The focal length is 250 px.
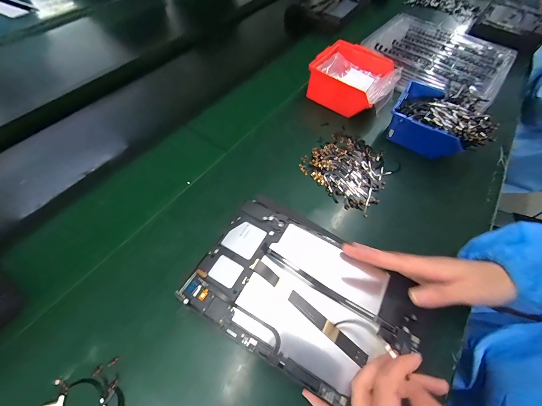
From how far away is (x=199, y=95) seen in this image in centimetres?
121.7

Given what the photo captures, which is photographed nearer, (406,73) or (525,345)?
(525,345)

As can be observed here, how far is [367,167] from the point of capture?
41.0cm

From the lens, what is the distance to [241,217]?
1.074 ft

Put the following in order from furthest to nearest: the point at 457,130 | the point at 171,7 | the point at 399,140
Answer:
1. the point at 171,7
2. the point at 399,140
3. the point at 457,130

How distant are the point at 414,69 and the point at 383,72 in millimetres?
60

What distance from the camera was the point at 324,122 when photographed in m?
0.475

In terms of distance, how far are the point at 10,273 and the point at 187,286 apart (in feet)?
0.749

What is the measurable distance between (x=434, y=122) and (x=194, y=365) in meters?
0.470

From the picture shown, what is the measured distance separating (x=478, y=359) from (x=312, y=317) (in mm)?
184

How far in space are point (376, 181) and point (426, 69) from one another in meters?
0.268

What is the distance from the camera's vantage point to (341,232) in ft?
1.144

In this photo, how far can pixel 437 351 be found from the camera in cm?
34.0

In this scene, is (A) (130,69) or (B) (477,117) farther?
(A) (130,69)

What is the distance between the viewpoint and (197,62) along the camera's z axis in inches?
44.48

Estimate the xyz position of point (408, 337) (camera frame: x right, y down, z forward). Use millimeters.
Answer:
(140, 137, 255)

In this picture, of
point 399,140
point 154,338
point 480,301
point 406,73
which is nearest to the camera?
point 480,301

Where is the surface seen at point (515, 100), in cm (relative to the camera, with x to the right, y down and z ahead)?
(56.4, -23.7, 57.7)

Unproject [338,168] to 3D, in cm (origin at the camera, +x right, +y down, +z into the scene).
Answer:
(10.9, -5.7, 40.6)

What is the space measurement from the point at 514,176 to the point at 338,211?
2.135ft

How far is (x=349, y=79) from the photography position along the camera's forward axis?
1.603ft

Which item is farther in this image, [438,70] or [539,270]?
[438,70]

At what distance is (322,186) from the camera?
39.1 cm
